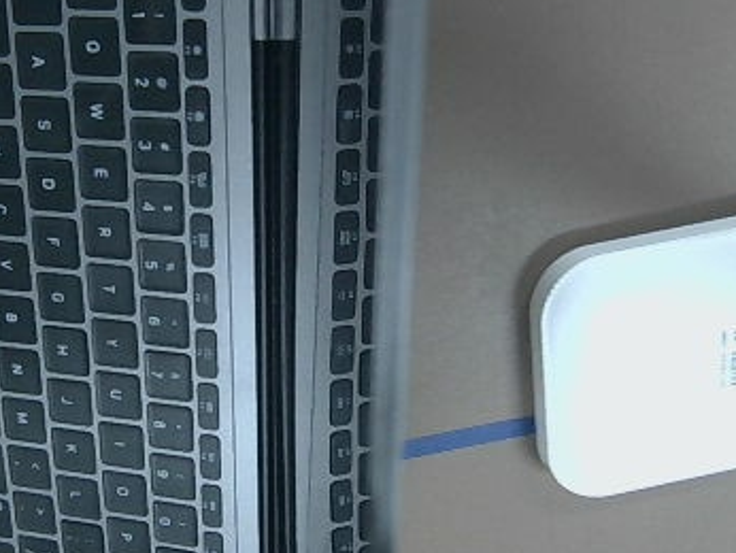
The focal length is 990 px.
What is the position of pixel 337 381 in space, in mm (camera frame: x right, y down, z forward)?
(-10, 33, 311)

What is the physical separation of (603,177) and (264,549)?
212mm

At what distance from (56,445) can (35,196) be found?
0.303 feet

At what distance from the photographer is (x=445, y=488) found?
457mm

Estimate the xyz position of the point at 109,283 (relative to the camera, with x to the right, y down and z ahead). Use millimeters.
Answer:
(-84, 2, 315)

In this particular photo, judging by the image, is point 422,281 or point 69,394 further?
point 422,281

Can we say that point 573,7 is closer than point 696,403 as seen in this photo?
Yes

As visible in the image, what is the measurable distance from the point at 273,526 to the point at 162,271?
0.096 m

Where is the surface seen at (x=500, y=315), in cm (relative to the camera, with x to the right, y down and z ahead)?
(5.8, 1.7, 43.7)

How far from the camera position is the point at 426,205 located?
413mm

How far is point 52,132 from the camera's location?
30.2cm

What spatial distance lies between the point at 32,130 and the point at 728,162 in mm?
292

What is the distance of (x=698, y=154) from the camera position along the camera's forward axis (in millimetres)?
435

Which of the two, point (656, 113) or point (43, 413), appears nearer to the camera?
point (43, 413)

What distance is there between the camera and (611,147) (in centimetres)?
42.5

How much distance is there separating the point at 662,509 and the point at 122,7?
353mm

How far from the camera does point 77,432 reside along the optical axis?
0.339 meters

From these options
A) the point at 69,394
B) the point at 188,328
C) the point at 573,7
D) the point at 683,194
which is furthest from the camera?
the point at 683,194

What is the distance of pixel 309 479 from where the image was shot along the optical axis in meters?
0.324

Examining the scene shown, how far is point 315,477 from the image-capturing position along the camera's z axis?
1.062ft

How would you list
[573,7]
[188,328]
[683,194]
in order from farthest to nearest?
[683,194], [573,7], [188,328]

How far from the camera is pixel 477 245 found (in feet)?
1.392

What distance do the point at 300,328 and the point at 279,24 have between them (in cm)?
9.1
